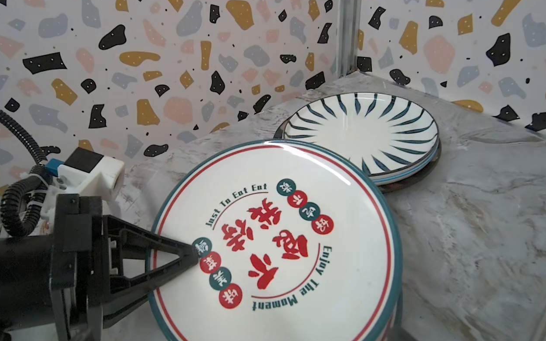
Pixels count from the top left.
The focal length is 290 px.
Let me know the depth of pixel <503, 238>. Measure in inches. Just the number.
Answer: 12.8
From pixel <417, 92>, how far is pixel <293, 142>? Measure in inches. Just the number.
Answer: 16.7
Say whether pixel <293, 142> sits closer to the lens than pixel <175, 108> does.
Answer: yes
